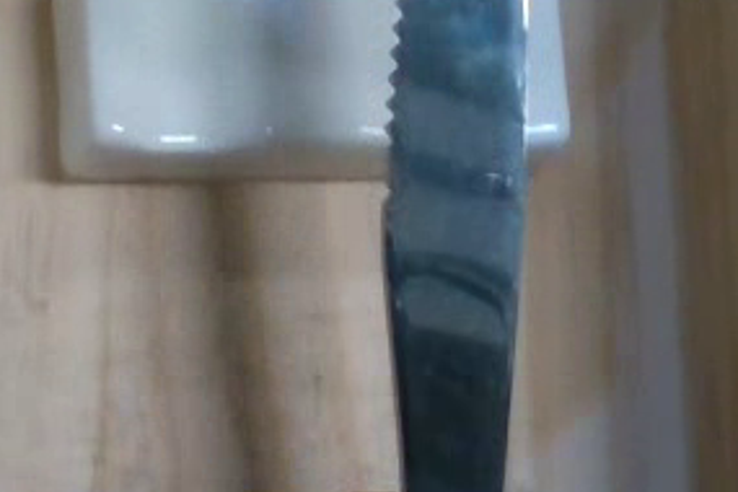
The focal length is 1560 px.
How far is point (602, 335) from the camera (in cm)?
24.6
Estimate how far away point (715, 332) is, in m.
0.243
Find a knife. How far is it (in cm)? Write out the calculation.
Position in the image: (462, 29)
Edges: (392, 155), (524, 162)
Size in the image = sqrt((524 - 392)**2 + (162 - 155)**2) = 132 px
Actual size ~ 1.4 cm
Distance = focal length * actual size / size in the image = 1560 * 1.4 / 132 = 16.5 cm
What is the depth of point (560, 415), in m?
0.242
